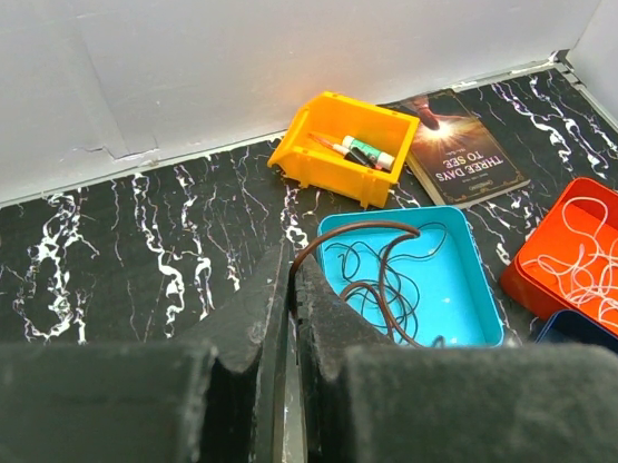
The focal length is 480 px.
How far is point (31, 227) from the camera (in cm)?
65.2
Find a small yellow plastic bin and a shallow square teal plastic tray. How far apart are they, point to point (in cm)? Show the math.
Small yellow plastic bin: at (335, 117), depth ≈ 70.6 cm
Shallow square teal plastic tray: at (455, 312), depth ≈ 57.8 cm
Difference in the image plane ≈ 28.9 cm
Depth difference = 70.6 − 57.8 = 12.8 cm
Total distance = √(difference in the image plane² + depth difference²) = √(28.9² + 12.8²) = 31.6 cm
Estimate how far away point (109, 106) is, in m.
0.638
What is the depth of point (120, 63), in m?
0.596
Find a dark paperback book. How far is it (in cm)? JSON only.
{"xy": [466, 173], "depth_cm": 68.8}
